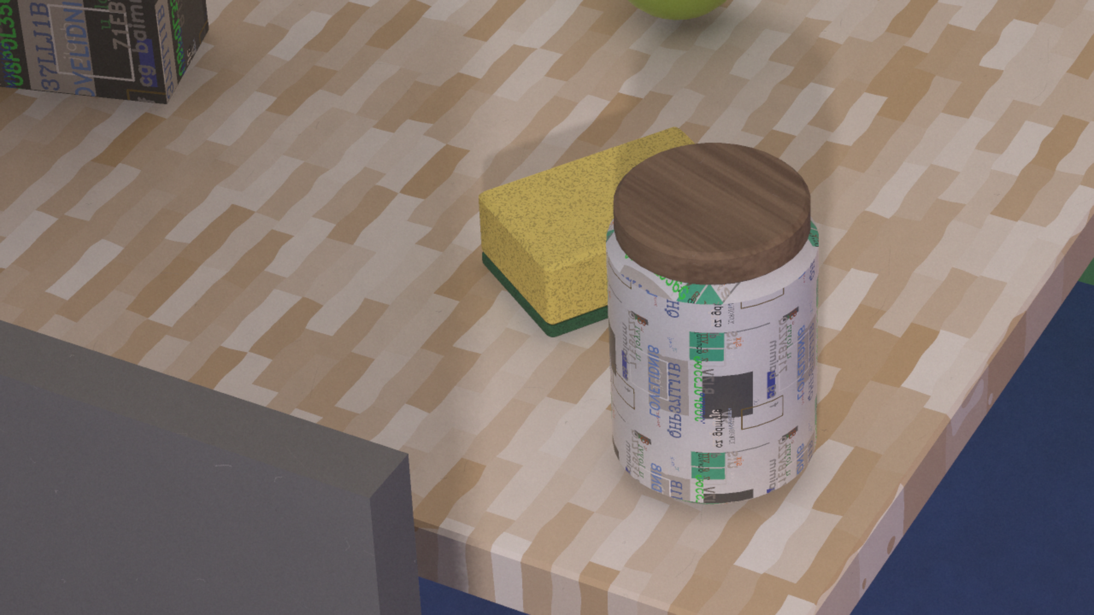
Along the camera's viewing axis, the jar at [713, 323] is 1.29 m out.
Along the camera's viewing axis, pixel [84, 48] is 1.57 m out.
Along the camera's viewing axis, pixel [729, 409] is 1.31 m out.
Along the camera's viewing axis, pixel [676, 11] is 1.60 m out.
